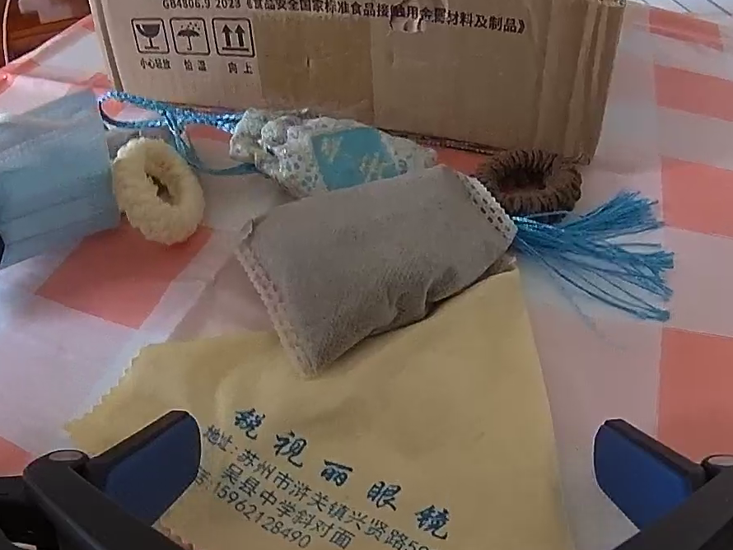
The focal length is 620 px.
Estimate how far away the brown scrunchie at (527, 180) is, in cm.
24.4
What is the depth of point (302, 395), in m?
0.168
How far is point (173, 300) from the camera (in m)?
0.198
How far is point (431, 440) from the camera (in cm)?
15.9
